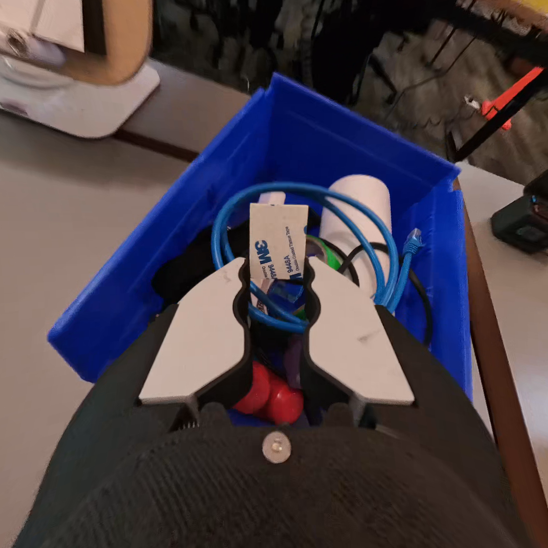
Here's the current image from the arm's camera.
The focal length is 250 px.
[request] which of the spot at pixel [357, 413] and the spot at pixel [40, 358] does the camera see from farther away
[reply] The spot at pixel [40, 358]
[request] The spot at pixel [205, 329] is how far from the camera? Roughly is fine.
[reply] Approx. 3 inches
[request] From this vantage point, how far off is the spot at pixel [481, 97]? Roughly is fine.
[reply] Approx. 100 inches
